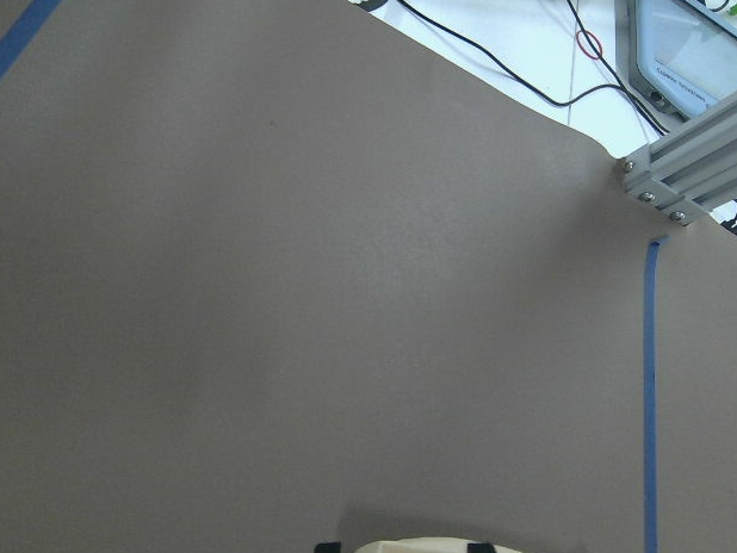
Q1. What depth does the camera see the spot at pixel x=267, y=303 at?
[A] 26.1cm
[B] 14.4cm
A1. A

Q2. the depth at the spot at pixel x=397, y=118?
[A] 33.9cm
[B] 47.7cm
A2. A

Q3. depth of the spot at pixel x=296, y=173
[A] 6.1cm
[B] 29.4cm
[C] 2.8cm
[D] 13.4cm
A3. B

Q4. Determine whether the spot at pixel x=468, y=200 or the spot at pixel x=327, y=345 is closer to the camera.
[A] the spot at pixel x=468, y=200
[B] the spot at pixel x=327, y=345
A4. B

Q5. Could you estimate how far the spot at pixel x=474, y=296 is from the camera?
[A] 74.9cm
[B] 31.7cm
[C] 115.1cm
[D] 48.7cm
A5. B

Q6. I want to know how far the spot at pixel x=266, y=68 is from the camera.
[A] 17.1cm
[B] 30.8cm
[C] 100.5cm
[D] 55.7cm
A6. B

